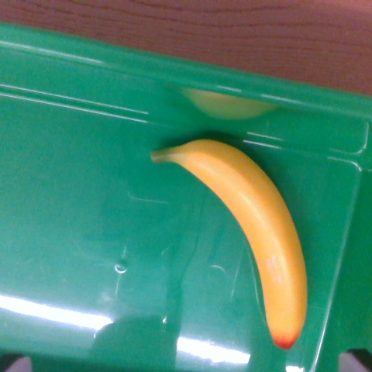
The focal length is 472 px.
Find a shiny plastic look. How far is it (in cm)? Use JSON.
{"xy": [251, 225], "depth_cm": 34.0}
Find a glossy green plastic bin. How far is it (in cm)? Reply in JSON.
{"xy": [38, 232], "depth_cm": 36.7}
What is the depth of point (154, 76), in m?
0.224
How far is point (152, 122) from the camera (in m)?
0.360
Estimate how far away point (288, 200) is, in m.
0.375
